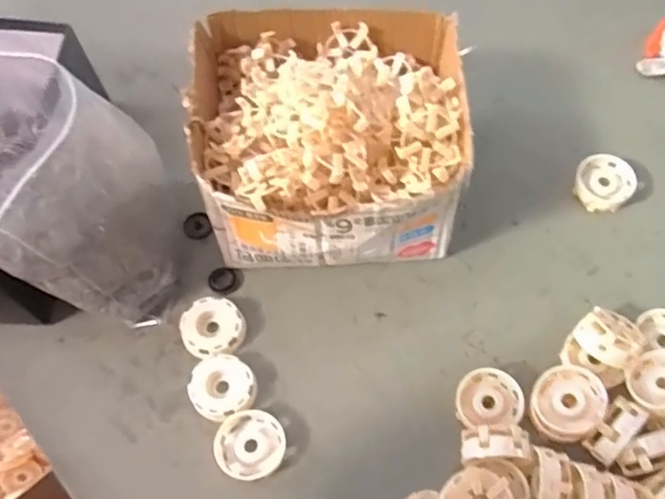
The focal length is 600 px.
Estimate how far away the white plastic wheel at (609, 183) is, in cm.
74.6
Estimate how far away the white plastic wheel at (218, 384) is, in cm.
63.5
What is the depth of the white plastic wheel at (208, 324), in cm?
65.8
